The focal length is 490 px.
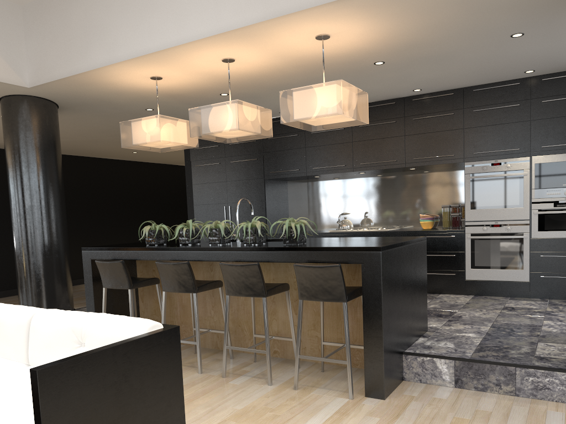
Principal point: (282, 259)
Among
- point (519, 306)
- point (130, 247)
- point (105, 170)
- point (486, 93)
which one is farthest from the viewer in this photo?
point (105, 170)

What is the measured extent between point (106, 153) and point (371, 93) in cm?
644

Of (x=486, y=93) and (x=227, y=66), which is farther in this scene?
(x=486, y=93)

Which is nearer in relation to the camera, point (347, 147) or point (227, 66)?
point (227, 66)

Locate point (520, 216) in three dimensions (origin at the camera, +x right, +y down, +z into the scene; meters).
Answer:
(2.74, -0.49, 5.63)

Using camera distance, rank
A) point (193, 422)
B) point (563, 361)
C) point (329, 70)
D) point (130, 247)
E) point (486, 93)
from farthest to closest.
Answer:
point (486, 93) > point (329, 70) > point (130, 247) > point (563, 361) > point (193, 422)

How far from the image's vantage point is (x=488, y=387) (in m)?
3.44

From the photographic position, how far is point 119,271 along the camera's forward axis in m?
4.51

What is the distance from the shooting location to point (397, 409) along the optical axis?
10.5 ft

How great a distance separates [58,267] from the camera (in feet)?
18.7

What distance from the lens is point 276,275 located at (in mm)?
4423

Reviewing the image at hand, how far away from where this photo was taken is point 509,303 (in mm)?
5401

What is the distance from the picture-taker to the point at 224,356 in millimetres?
3982

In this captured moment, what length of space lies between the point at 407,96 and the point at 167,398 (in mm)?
5077

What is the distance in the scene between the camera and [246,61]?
177 inches

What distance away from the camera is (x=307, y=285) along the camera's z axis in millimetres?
3521

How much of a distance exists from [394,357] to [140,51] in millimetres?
3325

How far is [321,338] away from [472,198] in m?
3.06

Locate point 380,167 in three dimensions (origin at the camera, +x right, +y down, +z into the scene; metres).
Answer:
(1.28, -1.21, 6.42)

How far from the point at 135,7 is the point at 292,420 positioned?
3.64 m

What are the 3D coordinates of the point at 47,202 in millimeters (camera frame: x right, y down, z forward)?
(-2689, -644, 5566)

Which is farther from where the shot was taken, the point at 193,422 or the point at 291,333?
the point at 291,333

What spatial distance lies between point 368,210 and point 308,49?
134 inches
